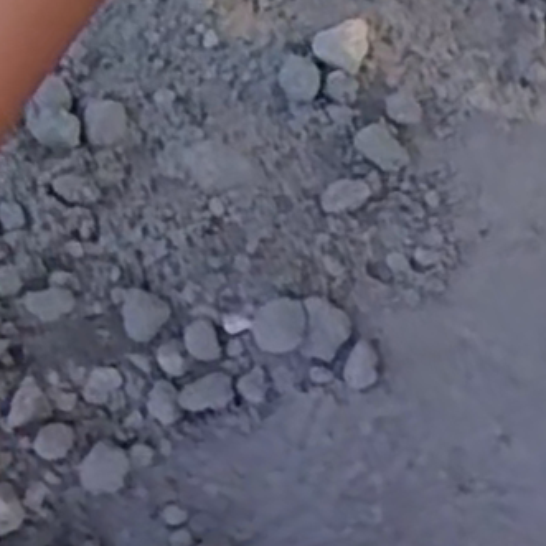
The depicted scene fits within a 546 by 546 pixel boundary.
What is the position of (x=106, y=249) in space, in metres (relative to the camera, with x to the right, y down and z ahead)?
(-0.073, -0.010, 0.492)

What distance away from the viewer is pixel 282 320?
47.9 centimetres

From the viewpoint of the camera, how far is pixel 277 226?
502mm

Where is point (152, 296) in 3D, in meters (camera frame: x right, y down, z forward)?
(-0.052, 0.010, 0.491)

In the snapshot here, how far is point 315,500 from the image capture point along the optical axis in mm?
480

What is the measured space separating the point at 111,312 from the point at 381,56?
17.3 centimetres

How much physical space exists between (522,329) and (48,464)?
0.682 ft

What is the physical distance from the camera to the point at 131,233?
1.617ft

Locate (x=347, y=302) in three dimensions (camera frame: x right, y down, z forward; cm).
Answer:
(3.2, 1.3, 49.5)

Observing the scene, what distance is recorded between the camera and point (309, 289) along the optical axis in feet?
1.620

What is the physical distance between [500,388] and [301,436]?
0.284 ft

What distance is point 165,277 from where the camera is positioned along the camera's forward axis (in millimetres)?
492

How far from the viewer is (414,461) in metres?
0.482

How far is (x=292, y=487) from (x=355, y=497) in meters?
0.026

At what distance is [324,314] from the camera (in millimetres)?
486

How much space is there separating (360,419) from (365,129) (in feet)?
0.434

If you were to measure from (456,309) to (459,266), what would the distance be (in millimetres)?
20

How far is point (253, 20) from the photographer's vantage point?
0.531 metres

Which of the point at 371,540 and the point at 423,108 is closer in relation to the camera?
the point at 371,540
